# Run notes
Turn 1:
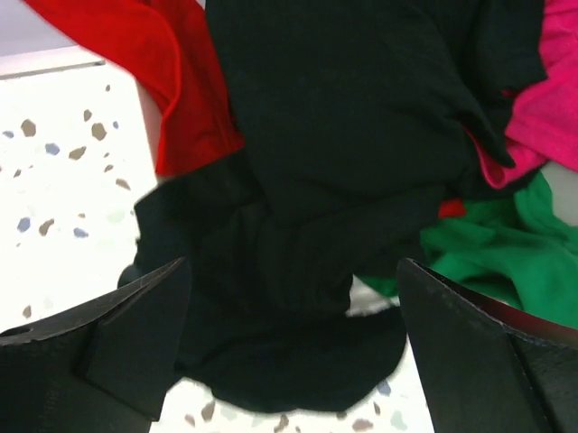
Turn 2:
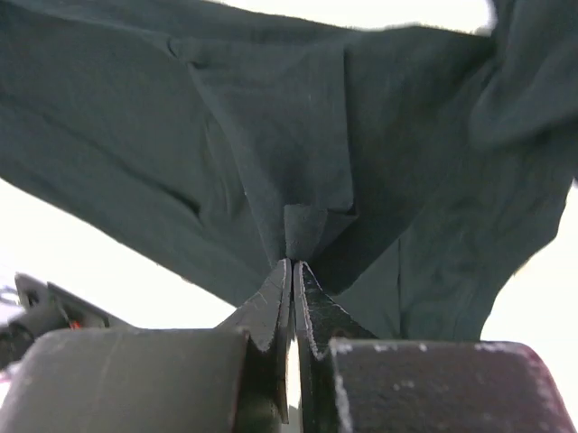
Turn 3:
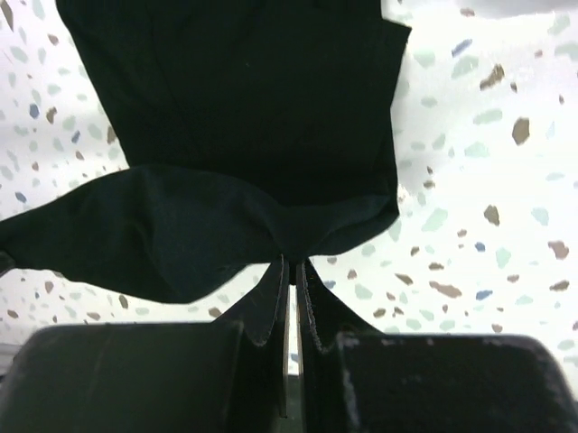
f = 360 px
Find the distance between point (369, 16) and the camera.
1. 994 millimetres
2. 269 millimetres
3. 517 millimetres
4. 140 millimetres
2. 269 millimetres
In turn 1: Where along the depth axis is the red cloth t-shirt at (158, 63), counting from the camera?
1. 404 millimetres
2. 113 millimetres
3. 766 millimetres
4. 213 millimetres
4. 213 millimetres
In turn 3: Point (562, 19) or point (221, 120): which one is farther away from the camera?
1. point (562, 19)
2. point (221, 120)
2. point (221, 120)
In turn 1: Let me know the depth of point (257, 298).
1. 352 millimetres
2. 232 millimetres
2. 232 millimetres
